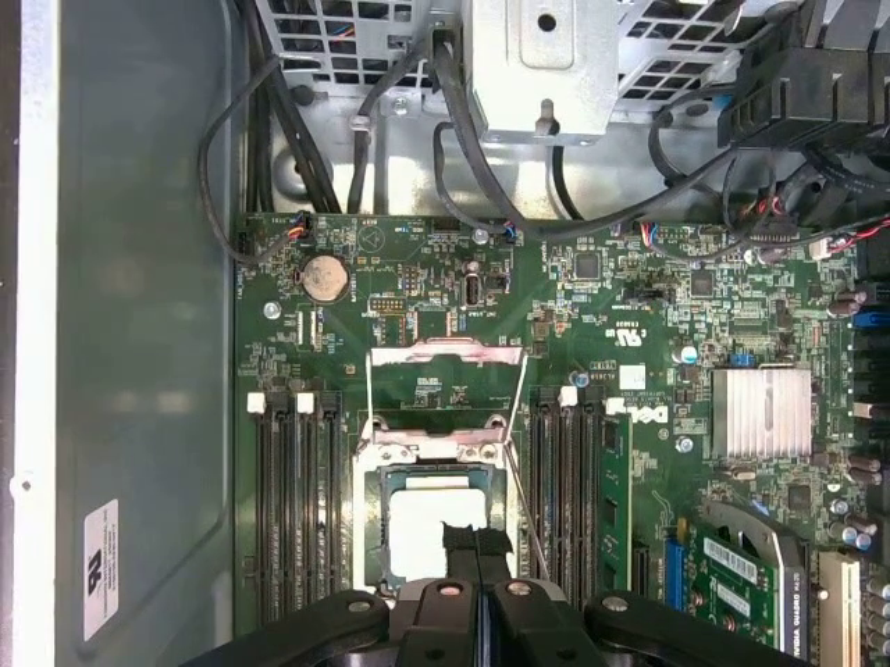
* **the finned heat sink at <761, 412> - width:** 2 inches
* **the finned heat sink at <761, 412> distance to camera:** 10 inches
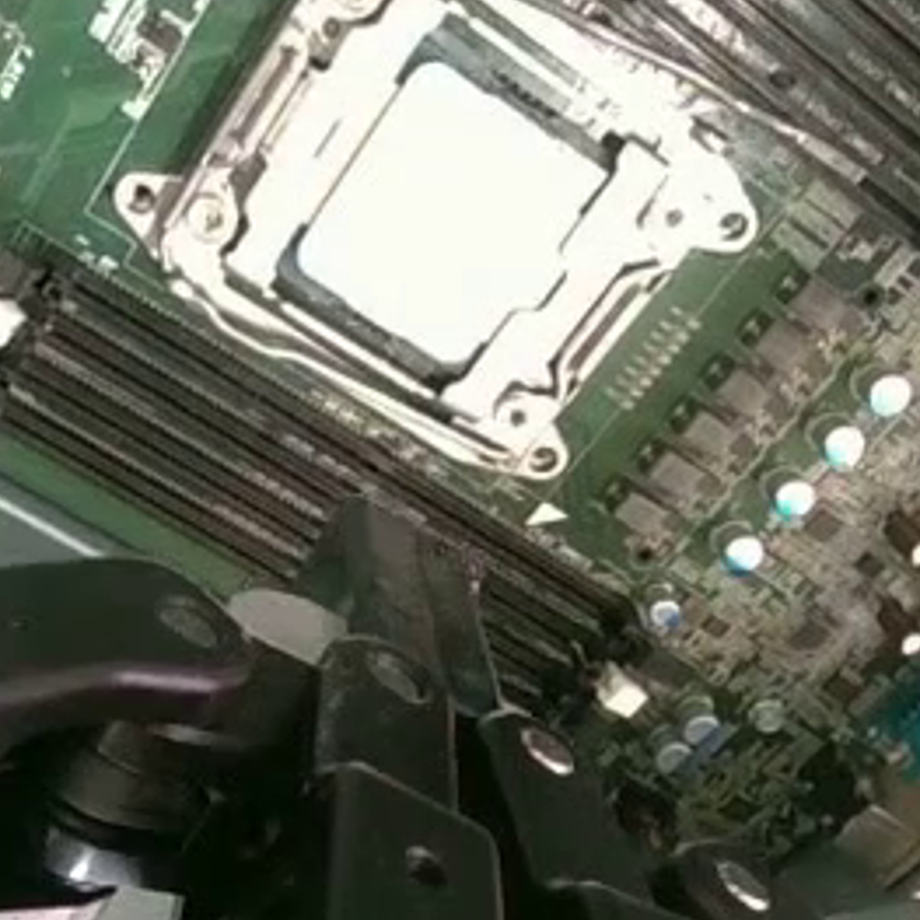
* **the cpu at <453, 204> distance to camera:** 10 inches
